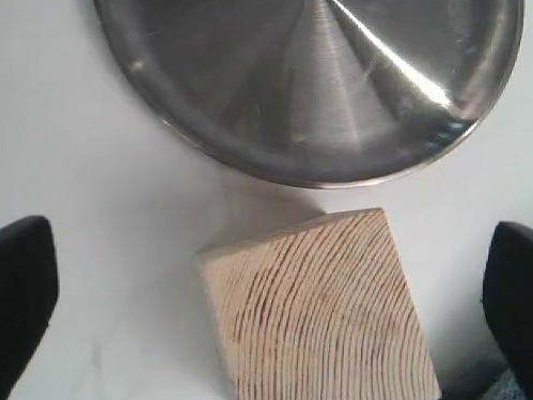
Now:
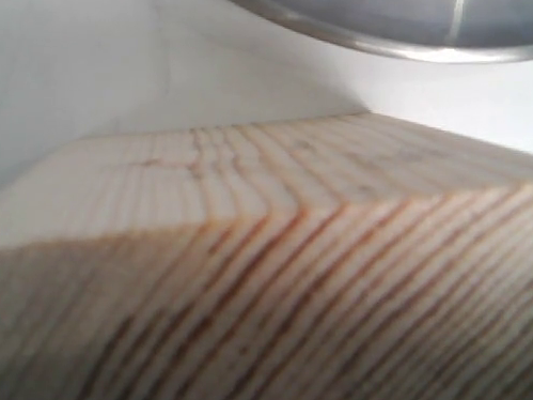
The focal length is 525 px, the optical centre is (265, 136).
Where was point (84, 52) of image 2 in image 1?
[197, 210]
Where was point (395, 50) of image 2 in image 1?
[333, 186]
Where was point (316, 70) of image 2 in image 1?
[300, 201]
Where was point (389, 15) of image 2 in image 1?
[327, 171]
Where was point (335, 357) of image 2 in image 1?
[315, 276]
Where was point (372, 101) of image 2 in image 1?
[329, 211]
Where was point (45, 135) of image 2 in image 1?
[183, 251]
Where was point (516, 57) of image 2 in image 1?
[388, 180]
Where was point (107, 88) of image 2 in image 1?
[208, 224]
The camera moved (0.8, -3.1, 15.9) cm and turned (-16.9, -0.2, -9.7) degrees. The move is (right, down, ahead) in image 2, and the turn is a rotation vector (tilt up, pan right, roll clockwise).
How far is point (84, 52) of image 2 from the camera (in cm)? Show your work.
Match in image 1: (197, 210)
Lens distortion: small
Without the rotation = (197, 210) rotated by (16.9, 0.2, 9.7) degrees = (200, 42)
Parallax in x = 200 - 84 = 116 px
Pixels from centre = 200 - 265 = -65 px
Depth = (focal length · move right - pixels from centre · move ahead) / parallax = (525 · 0.8 - (-65) · 15.9) / 116 = (420 - (-1033.5)) / 116 = 1453.5 / 116 = 12.5 cm
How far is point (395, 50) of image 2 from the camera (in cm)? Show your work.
Match in image 1: (333, 186)
Lens distortion: small
Without the rotation = (333, 186) rotated by (16.9, 0.2, 9.7) degrees = (339, 42)
Parallax in x = 339 - 395 = -56 px
Pixels from centre = 339 - 265 = 74 px
Depth = (focal length · move right - pixels from centre · move ahead) / parallax = (525 · 0.8 - 74 · 15.9) / (-56) = (420 - 1176.6) / (-56) = -756.6 / (-56) = 13.5 cm
